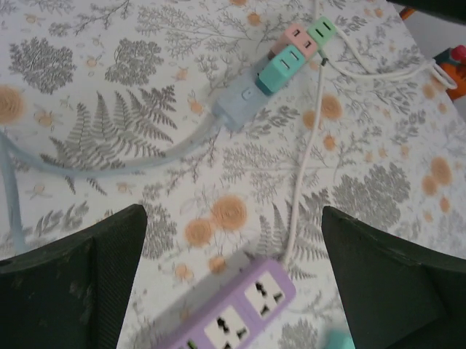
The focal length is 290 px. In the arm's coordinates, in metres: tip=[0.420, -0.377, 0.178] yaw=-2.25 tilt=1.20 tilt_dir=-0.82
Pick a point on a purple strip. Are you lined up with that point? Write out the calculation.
Purple strip: at (233, 316)
Spot straight below the gripper: (181, 237)
Gap right in the image ≈ 0.048 m
Gap up in the image ≈ -0.074 m
Image right, in the arm's axes = (cos(yaw), sin(yaw)) = (cos(-2.25), sin(-2.25)) = (-0.628, -0.778)
Image up, in the arm's axes = (-sin(yaw), cos(yaw)) = (0.778, -0.628)
Move = gap right · image right + gap up · image up = 0.048 · (-0.628, -0.778) + (-0.074) · (0.778, -0.628) = (-0.088, 0.009) m
Target = tip + move = (0.420, -0.377) + (-0.088, 0.009) = (0.332, -0.368) m
Length of the move = √((-0.088)² + 0.009²) = 0.088 m
Lined up (within 0.02 m)? 0.088 ≥ 0.02, so no
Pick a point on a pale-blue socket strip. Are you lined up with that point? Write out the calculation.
Pale-blue socket strip: at (237, 109)
Spot straight below the gripper: (181, 237)
Gap right in the image ≈ 0.049 m
Gap up in the image ≈ 0.141 m
Image right, in the arm's axes = (cos(yaw), sin(yaw)) = (cos(-2.25), sin(-2.25)) = (-0.628, -0.778)
Image up, in the arm's axes = (-sin(yaw), cos(yaw)) = (0.778, -0.628)
Move = gap right · image right + gap up · image up = 0.049 · (-0.628, -0.778) + 0.141 · (0.778, -0.628) = (0.079, -0.127) m
Target = tip + move = (0.420, -0.377) + (0.079, -0.127) = (0.499, -0.504) m
Length of the move = √(0.079² + (-0.127)²) = 0.150 m
Lined up (within 0.02 m)? 0.150 ≥ 0.02, so no
